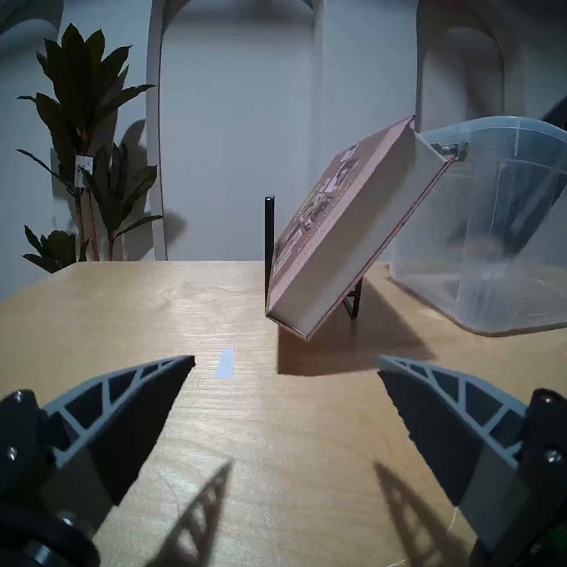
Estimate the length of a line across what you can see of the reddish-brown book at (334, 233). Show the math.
True size ≈ 16.3 cm
Endpoints: (269, 318), (414, 132)
Apparent size = √((414 - 269)² + (318 - 132)²) = 236 px
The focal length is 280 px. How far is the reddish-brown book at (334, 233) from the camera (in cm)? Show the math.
Distance = focal length × true size / apparent size = 280 × 16.3 / 236 = 19.3 cm
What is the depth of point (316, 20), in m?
1.20
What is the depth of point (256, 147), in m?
1.41
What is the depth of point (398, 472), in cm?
14.5
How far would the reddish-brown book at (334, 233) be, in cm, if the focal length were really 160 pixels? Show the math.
Distance = focal length × true size / apparent size = 160 × 16.3 / 236 = 11.1 cm
